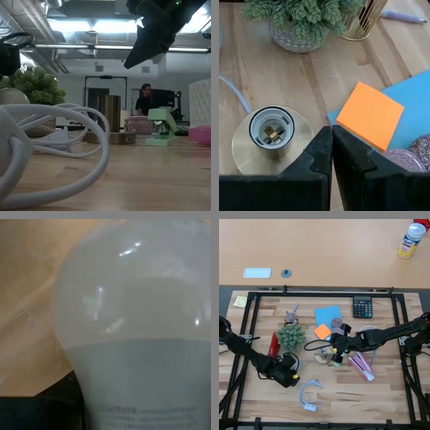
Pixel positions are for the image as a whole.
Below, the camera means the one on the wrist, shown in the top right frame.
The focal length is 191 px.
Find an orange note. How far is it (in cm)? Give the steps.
Pixel: (370, 119)
Endpoints: (347, 101), (394, 130)
Apparent size = sqrt((394 - 347)^2 + (130 - 101)^2) = 55 px
Physical size: about 7.6 cm
Distance = focal length * physical size / apparent size = 191 * 7.6 / 55 = 26.4 cm
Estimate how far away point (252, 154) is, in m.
0.23
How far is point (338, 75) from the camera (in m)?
0.29
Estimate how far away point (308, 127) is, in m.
0.26
